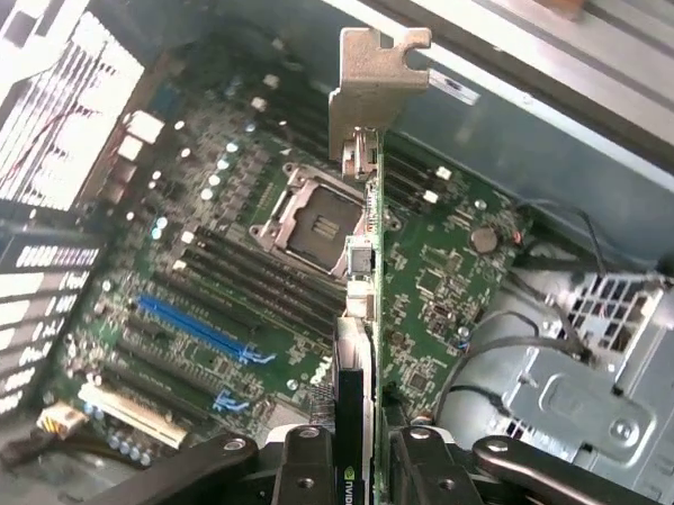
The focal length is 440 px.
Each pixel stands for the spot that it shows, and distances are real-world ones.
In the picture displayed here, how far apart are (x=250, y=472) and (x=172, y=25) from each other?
27.7 cm

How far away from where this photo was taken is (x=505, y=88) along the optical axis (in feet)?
0.665

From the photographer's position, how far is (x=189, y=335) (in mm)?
345

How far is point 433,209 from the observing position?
350 mm

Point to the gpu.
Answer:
[359,314]

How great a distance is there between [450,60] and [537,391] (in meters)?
0.198

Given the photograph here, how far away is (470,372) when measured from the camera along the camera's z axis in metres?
0.353

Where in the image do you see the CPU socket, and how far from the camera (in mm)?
(313, 214), 346 mm

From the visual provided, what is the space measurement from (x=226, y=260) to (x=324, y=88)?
153mm

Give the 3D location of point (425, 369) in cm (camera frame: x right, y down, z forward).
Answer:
(7.0, 9.2, 34.7)

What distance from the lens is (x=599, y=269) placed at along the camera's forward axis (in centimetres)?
34.7

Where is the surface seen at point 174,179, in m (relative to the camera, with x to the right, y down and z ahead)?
(-0.127, -0.057, 0.347)

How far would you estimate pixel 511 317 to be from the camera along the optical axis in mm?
360

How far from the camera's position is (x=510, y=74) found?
0.662ft

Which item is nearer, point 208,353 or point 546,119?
point 546,119

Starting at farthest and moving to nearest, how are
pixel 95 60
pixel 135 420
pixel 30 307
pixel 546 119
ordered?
pixel 135 420 → pixel 30 307 → pixel 95 60 → pixel 546 119

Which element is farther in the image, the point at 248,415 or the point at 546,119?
the point at 248,415

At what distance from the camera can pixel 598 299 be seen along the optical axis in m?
0.331

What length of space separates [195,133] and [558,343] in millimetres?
303
